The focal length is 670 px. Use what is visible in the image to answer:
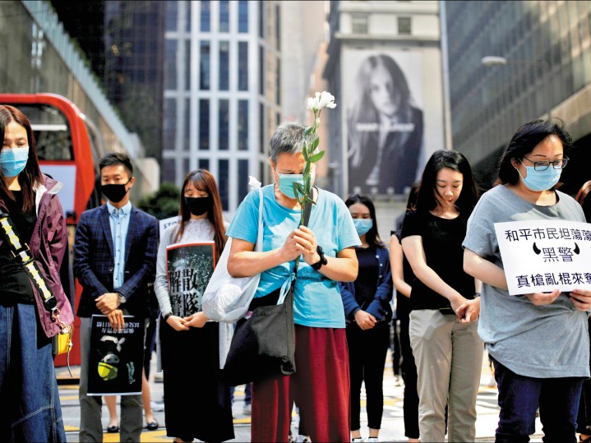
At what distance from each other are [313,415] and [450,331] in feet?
4.27

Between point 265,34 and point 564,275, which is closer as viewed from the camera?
point 564,275

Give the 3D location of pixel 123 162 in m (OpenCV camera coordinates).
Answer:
(-1.17, -0.40, 4.56)

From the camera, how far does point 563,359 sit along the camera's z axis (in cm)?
280

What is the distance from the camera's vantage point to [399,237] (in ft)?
14.8

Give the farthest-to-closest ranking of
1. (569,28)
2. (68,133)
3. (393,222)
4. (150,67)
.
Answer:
(150,67), (393,222), (569,28), (68,133)

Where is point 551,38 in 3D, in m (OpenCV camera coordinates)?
(9.33, -6.69, 24.45)

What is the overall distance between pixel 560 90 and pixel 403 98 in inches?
1030

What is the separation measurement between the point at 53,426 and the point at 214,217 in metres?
1.93

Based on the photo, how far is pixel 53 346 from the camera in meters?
2.92

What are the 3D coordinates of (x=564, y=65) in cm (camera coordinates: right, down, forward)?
(921, -535, 2296)

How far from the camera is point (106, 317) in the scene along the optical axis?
13.8 feet

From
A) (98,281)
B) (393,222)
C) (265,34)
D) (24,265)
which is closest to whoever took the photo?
(24,265)

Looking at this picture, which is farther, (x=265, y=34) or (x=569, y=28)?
(x=265, y=34)

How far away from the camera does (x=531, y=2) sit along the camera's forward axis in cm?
2673

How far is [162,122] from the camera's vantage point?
197 ft

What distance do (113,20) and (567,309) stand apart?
149 ft

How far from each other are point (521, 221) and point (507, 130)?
95.1ft

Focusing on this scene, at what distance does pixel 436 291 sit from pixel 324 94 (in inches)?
57.2

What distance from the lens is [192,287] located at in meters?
4.25

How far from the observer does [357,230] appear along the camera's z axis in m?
4.95

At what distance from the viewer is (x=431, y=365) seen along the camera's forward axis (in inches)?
143

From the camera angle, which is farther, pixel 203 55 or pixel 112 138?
pixel 203 55
